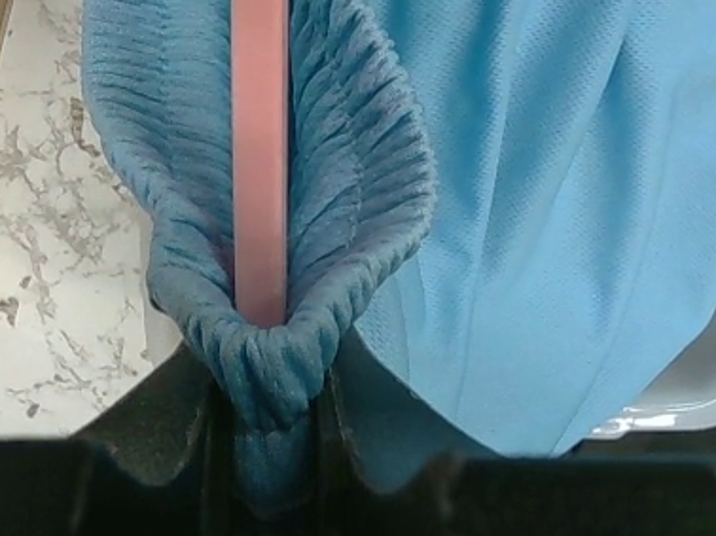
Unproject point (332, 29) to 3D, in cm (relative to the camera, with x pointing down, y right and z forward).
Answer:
(-3.7, -0.4, 11.3)

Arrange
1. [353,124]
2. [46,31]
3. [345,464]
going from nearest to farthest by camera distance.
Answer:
[345,464]
[353,124]
[46,31]

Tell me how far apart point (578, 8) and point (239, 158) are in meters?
0.164

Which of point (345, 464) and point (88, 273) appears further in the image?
point (88, 273)

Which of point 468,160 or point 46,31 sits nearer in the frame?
point 468,160

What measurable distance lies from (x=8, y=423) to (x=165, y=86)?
0.404 meters

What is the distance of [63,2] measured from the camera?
1.401 feet

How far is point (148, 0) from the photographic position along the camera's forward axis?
0.117 meters

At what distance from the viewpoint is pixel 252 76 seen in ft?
0.314

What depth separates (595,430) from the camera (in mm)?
315

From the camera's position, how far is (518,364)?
26.8 cm

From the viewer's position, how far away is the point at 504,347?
26.5 centimetres

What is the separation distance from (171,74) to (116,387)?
0.361 metres

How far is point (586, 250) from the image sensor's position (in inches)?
10.40

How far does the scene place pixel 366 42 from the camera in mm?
112

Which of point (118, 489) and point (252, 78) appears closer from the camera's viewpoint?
point (118, 489)

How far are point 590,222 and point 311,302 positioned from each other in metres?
0.184

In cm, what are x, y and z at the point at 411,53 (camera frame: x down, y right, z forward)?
(-6.8, 1.7, 23.5)

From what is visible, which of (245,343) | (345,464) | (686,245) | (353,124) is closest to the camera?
(345,464)

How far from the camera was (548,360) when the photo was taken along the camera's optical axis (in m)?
0.272

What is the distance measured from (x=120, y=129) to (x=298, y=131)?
0.028m

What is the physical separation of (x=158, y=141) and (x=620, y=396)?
0.764ft

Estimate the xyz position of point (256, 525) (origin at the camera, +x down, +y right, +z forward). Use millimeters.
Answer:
(34, -14, 99)
